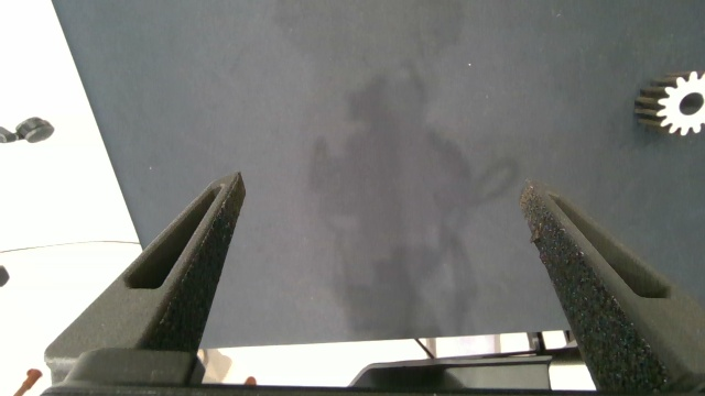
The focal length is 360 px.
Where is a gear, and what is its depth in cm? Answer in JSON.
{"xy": [669, 110], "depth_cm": 25.2}
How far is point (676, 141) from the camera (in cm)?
27.6
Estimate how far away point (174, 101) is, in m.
0.30
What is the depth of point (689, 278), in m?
0.31
